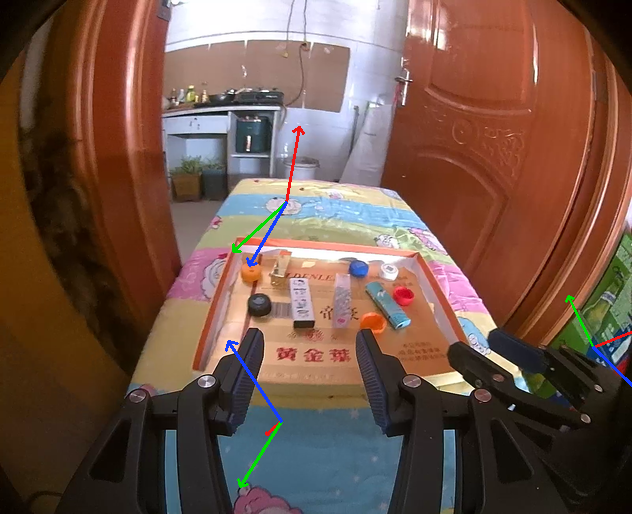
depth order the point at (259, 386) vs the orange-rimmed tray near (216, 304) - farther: the orange-rimmed tray near (216, 304)
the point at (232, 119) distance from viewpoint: 1.40m
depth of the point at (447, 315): 0.29m
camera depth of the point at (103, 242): 0.17m
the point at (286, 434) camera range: 0.18m
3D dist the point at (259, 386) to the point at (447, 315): 0.25m
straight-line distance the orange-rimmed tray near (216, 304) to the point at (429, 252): 0.39m
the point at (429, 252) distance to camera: 0.44m
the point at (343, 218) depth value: 0.52m
